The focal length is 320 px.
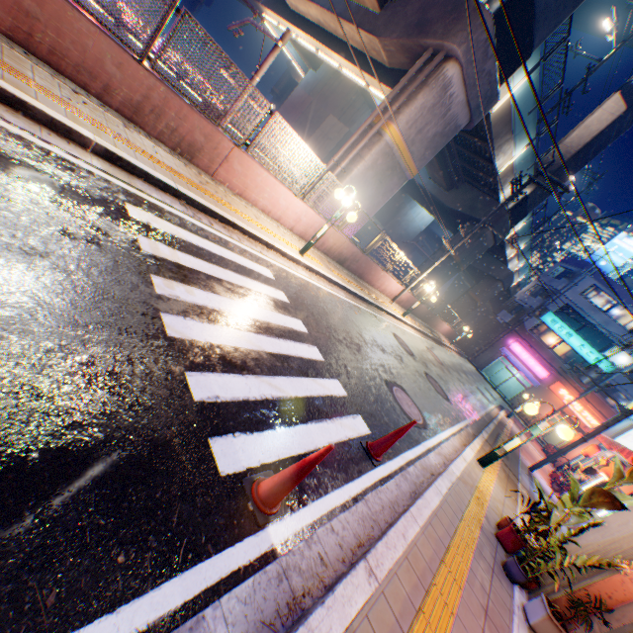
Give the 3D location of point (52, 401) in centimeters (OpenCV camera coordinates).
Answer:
(-175, 56, 210)

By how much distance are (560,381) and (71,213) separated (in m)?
41.8

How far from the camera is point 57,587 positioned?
5.07 feet

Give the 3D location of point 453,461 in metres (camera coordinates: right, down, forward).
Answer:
(2.89, 3.06, 6.68)

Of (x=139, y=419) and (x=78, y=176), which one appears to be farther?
(x=78, y=176)

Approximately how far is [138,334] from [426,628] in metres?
3.75

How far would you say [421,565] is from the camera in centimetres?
342

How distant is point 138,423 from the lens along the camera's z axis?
7.95ft

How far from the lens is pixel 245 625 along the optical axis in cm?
200

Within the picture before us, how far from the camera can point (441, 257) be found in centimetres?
1672

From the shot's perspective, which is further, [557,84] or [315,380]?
[557,84]

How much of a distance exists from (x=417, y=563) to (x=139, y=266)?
457 centimetres

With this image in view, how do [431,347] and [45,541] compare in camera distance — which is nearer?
[45,541]

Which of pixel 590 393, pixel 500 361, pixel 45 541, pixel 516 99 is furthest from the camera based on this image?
pixel 500 361

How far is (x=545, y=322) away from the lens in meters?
34.6

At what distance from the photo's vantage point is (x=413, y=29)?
37.5 ft

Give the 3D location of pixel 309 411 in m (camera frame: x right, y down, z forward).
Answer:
(-0.10, 1.30, 4.30)

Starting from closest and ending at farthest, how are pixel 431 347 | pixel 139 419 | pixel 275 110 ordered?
pixel 139 419 → pixel 431 347 → pixel 275 110

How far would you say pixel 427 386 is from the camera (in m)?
11.0

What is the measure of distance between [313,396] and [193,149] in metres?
6.37

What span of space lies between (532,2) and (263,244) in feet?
41.2

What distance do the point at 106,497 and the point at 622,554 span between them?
250 inches

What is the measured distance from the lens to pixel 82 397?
2254mm
